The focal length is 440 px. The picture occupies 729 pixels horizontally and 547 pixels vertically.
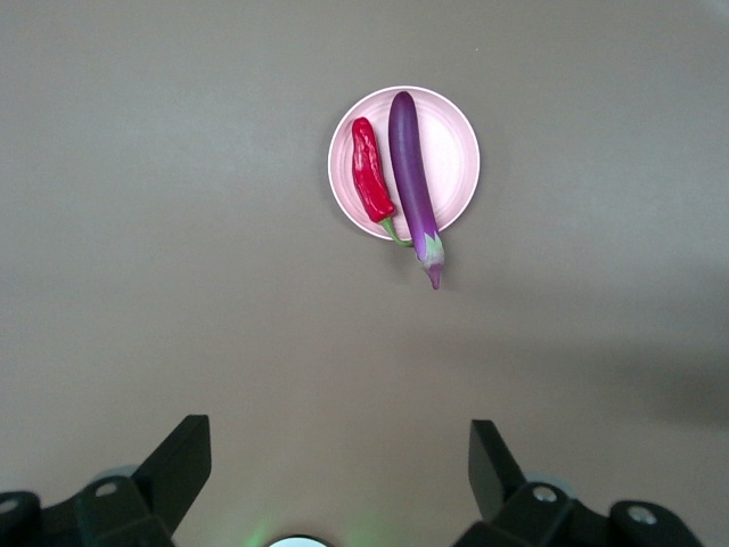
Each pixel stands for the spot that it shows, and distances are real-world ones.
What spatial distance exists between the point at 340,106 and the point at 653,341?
557 millimetres

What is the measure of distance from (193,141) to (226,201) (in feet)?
0.30

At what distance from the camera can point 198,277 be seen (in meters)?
0.64

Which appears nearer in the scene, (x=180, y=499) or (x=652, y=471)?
(x=180, y=499)

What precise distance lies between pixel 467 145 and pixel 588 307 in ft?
0.95

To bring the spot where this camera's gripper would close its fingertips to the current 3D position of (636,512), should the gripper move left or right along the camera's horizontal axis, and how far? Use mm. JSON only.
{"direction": "right", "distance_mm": 69}

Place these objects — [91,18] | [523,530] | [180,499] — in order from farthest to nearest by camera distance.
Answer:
[91,18]
[180,499]
[523,530]

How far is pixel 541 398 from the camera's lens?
2.145 ft

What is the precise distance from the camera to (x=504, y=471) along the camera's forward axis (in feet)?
0.38

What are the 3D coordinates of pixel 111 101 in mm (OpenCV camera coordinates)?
(-353, -242, 600)

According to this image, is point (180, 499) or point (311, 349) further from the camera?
point (311, 349)

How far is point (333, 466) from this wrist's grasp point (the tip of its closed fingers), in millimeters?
566

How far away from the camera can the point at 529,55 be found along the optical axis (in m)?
0.58

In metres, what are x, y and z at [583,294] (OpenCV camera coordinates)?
(0.308, 0.023, 0.627)

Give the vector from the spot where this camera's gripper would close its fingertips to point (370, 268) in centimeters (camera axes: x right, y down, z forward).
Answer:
(1.4, -7.6, 46.6)

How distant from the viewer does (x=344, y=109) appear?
0.60 m

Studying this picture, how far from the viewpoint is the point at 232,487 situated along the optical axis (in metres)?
0.69

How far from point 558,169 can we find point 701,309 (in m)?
0.29

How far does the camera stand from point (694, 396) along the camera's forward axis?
647 mm

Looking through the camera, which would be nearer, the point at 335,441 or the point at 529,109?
the point at 529,109

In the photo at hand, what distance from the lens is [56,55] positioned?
0.59m

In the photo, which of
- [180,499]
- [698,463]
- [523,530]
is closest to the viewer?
[523,530]

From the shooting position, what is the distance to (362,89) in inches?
23.26

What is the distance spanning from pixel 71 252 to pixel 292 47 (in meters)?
0.43

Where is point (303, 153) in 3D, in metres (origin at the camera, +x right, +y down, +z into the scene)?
(-0.089, -0.172, 0.606)

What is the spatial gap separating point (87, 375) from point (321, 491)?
0.40 metres

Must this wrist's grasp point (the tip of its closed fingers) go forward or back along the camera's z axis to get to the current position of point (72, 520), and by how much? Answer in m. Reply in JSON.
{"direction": "back", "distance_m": 0.065}
